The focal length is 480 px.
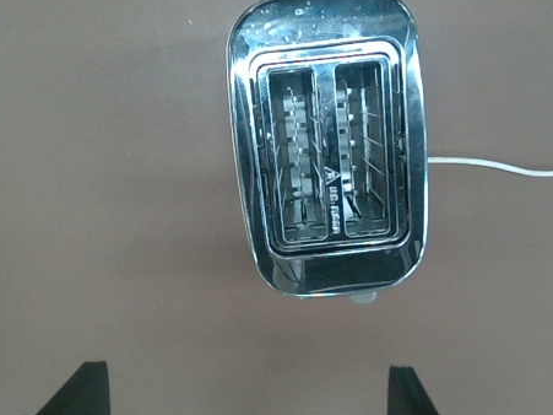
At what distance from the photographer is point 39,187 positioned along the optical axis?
581 mm

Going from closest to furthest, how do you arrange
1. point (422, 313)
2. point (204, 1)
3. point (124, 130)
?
point (204, 1) → point (124, 130) → point (422, 313)

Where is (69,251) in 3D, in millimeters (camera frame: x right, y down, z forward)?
(-260, 55, 599)

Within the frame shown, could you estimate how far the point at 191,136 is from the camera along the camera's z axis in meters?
0.564

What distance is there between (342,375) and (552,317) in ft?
0.928

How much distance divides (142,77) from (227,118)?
0.353ft

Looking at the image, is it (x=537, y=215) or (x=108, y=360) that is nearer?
(x=537, y=215)

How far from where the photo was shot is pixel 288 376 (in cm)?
63.5

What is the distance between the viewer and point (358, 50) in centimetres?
36.0

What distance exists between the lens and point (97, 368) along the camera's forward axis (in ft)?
0.462

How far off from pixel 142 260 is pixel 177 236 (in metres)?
0.055

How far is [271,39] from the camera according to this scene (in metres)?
0.361

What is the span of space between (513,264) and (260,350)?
0.342 m

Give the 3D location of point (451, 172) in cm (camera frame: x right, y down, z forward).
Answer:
(21.1, -4.2, 56.7)

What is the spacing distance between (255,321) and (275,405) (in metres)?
0.128

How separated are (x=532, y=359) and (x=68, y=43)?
2.304 ft

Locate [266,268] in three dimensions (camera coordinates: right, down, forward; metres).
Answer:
(-0.008, 0.052, 0.410)

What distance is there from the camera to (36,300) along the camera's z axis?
24.24 inches

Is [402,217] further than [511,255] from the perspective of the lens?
No

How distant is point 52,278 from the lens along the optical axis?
23.94 inches

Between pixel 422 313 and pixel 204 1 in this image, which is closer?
pixel 204 1

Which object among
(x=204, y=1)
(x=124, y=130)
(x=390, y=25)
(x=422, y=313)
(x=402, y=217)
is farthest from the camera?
(x=422, y=313)

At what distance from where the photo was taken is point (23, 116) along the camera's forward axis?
56.2cm
